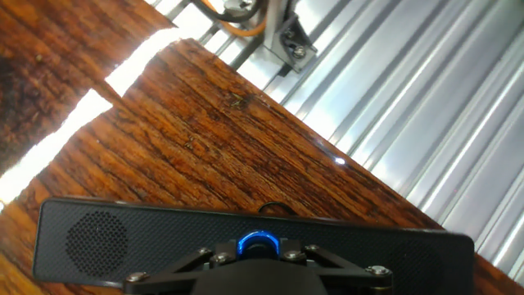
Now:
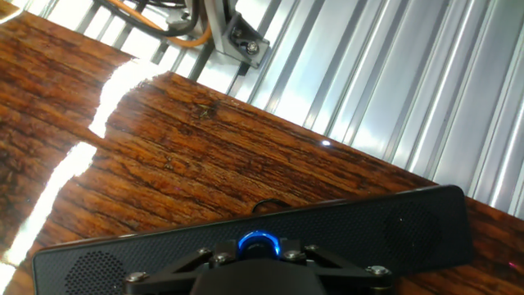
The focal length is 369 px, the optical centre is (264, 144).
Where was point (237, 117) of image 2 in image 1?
[266, 115]
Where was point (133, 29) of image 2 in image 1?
[190, 4]
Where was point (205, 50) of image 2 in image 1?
[253, 43]
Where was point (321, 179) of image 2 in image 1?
[333, 197]
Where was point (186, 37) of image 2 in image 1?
[238, 25]
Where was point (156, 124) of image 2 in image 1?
[188, 102]
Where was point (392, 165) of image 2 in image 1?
[406, 200]
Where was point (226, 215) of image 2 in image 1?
[232, 207]
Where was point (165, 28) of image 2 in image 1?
[221, 11]
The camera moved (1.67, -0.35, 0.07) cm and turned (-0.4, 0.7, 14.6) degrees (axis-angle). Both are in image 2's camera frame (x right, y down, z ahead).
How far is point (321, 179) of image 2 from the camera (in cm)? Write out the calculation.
Match in image 1: (333, 197)
Lens distortion: small
With the camera's turn undone = (333, 197) rotated by (0.4, -0.7, -14.6) degrees = (339, 176)
Disparity in x = 339 - 321 = 18 px
Pixels from centre = 339 - 264 = 75 px
Depth = (focal length × move right - pixels from centre × move ahead) / disparity = (369 × 1.67 - 75 × 0.07) / 18 = (616.23 - 5.25) / 18 = 610.98 / 18 = 33.9 cm
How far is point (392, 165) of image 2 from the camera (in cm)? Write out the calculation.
Match in image 1: (406, 200)
Lens distortion: small
With the camera's turn undone = (406, 200) rotated by (0.4, -0.7, -14.6) degrees = (410, 160)
Disparity in x = 410 - 392 = 18 px
Pixels from centre = 410 - 264 = 146 px
Depth = (focal length × move right - pixels from centre × move ahead) / disparity = (369 × 1.67 - 146 × 0.07) / 18 = (616.23 - 10.22) / 18 = 606.01 / 18 = 33.7 cm
